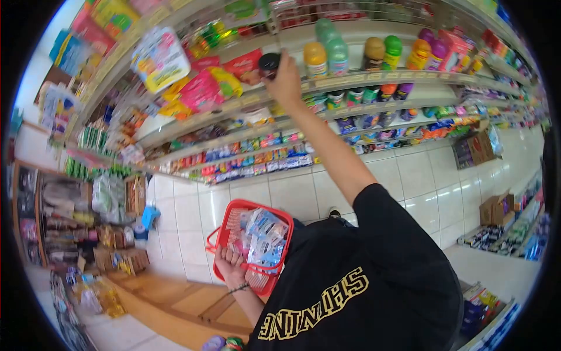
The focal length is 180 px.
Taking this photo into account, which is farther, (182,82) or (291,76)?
(182,82)

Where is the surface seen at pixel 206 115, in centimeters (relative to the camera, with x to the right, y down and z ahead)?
(-26.8, -19.9, 56.8)

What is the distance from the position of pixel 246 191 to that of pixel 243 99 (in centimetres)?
133.6

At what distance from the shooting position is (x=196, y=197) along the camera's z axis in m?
1.939

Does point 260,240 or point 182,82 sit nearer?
point 182,82

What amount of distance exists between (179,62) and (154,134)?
0.701 m

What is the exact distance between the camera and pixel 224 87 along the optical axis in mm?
515

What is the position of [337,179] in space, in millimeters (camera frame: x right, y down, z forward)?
(121, 15, 385)

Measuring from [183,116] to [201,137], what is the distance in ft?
0.614

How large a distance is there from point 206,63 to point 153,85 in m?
0.390

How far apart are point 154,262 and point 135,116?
2.497 metres

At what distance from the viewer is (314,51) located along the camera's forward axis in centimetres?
38.3

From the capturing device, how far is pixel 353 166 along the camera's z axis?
1.202 ft

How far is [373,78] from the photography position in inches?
18.19

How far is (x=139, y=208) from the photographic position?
206.0 cm

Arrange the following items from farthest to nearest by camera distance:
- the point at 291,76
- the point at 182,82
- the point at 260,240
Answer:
the point at 260,240, the point at 182,82, the point at 291,76

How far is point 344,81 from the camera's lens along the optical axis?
489 mm

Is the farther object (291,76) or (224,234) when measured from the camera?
(224,234)

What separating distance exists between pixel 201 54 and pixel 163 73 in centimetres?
91.2

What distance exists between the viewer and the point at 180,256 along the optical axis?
186.5 cm

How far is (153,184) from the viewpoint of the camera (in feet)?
7.275

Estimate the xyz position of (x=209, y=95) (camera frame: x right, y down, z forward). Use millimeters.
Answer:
(-223, -233, 477)

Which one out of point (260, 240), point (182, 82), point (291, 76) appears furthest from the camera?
point (260, 240)
